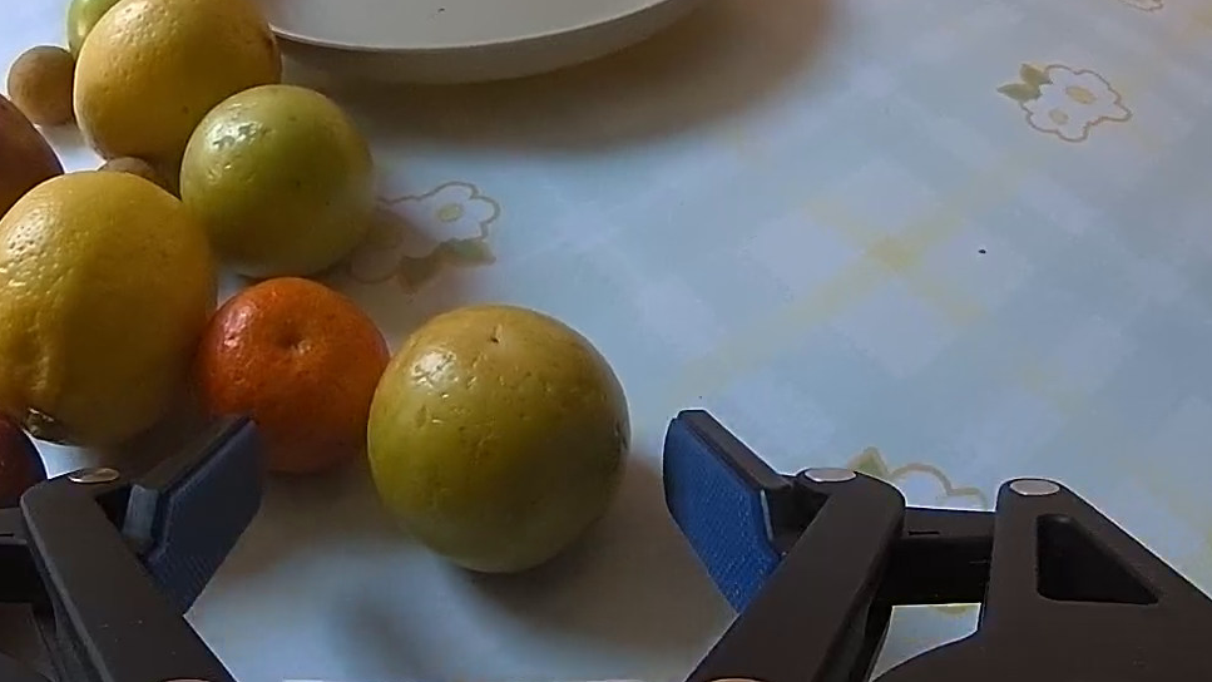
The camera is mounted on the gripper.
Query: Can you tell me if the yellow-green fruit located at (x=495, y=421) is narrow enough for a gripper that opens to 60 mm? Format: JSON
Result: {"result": true}
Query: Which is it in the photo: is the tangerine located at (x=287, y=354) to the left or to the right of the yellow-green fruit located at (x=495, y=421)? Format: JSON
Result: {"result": "left"}
